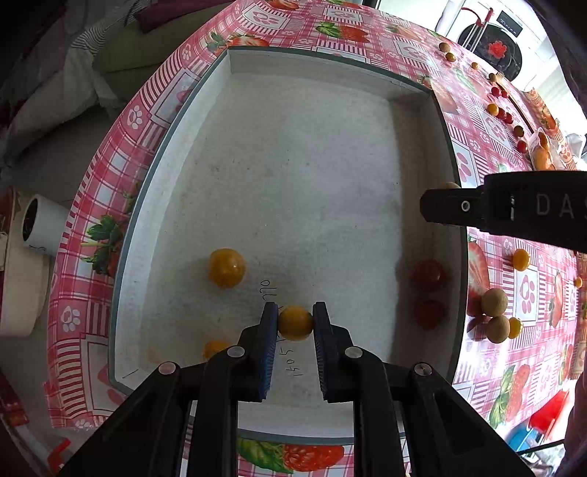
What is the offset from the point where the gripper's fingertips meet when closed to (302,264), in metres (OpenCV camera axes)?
(0.004, -0.026, 0.008)

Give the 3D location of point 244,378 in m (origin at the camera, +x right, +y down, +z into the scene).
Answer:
(-0.016, 0.042, 0.064)

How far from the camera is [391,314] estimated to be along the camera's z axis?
0.14 metres

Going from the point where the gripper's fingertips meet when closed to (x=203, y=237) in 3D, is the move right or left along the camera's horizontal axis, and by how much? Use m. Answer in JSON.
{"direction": "left", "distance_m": 0.060}

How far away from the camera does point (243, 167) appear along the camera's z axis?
5.94 inches

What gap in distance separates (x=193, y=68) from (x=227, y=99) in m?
0.06

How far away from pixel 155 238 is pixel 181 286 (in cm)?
3.9

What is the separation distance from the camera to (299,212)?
146 millimetres

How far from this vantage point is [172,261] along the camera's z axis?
0.439ft

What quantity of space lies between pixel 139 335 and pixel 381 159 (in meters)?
0.22

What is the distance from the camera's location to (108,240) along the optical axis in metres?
0.12

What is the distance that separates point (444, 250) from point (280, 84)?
0.663 ft

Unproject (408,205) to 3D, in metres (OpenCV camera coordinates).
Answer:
(0.085, -0.034, 0.154)

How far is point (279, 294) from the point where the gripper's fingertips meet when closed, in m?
0.01

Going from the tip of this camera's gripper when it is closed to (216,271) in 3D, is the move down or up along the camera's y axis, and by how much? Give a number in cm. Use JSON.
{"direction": "up", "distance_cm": 2.4}

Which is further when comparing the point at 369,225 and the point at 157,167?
the point at 369,225

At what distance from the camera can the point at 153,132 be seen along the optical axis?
0.452ft

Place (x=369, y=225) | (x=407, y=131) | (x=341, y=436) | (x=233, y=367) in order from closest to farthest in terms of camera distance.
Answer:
(x=233, y=367)
(x=341, y=436)
(x=369, y=225)
(x=407, y=131)

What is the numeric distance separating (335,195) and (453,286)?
10.3 cm

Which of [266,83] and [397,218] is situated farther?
[266,83]

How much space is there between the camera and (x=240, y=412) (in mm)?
111

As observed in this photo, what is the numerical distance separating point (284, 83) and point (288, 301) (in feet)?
0.64

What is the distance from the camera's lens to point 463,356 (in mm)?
135

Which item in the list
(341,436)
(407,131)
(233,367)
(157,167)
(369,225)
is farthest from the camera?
(407,131)

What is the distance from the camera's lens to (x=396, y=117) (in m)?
0.17

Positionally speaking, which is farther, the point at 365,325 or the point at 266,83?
the point at 266,83

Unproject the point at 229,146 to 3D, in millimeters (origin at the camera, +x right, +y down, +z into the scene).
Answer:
(-50, -79, 154)
